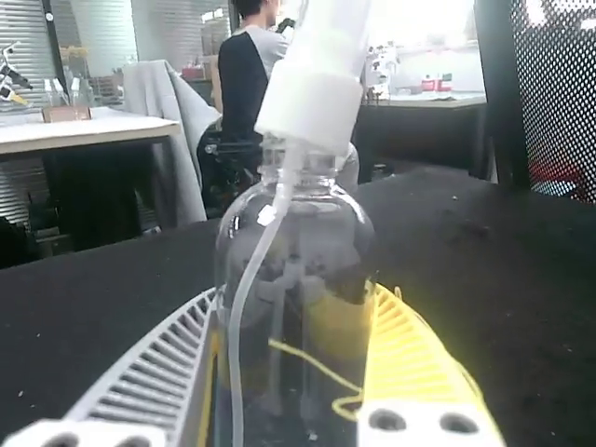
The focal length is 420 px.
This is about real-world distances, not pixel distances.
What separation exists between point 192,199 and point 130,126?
323 mm

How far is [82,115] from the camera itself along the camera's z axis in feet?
4.652

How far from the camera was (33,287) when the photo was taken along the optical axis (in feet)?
0.902

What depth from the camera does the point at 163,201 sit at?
147.4cm

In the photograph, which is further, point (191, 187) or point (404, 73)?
point (404, 73)

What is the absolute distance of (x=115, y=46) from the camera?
2.163 meters

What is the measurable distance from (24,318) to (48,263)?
8.0cm

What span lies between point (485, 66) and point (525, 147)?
0.098 metres

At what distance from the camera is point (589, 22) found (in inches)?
12.83

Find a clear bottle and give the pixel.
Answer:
(293, 279)

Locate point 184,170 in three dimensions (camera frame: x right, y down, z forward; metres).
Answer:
(-0.347, -0.158, 1.424)

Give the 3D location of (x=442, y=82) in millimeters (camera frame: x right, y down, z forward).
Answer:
(826, -722, 2267)

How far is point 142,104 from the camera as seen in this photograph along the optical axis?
1.467 metres

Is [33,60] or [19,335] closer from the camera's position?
[19,335]

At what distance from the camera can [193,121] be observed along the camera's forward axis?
1.489 m

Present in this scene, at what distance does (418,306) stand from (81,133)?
3.692ft

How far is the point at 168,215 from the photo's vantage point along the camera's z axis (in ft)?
4.871

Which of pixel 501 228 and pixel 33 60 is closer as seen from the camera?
pixel 501 228
